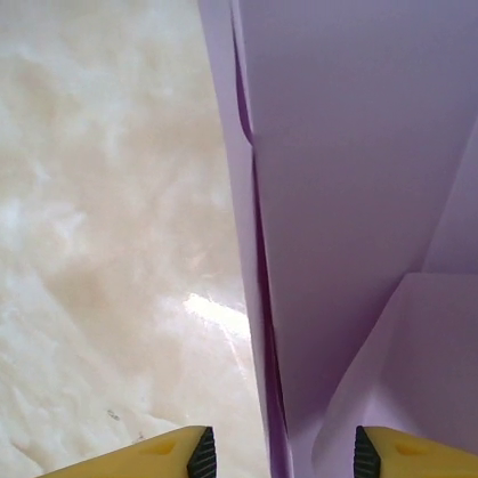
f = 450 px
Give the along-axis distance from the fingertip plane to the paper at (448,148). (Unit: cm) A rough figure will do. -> around 3 cm
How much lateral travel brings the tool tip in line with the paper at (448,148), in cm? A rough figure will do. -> right by 4 cm
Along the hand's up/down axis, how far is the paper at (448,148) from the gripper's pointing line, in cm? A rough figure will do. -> up by 5 cm
